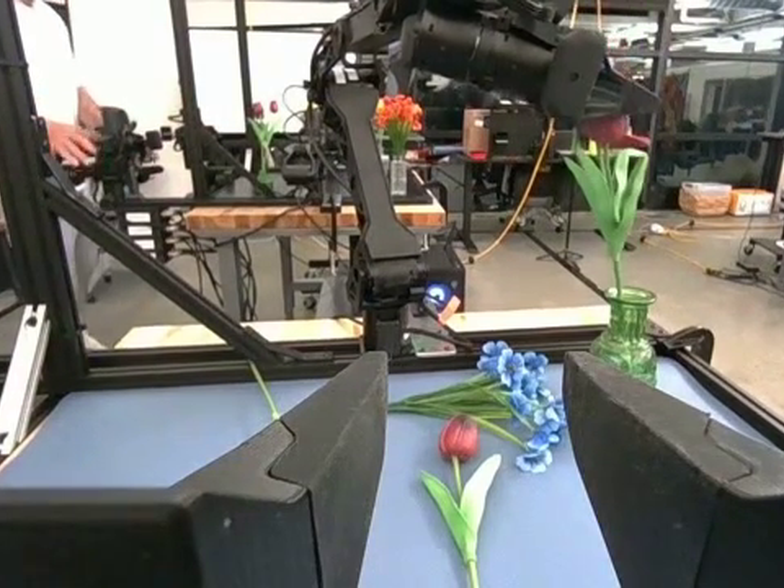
Distance from the fingertips to the long leaf @ column 464, row 538: 0.32 m.
Seen from the wrist camera, the red tulip @ column 461, row 440 sits off the gripper axis vertically, at 0.24 m down.
To be level with the red tulip @ column 461, row 440, the gripper must still advance 0.30 m.
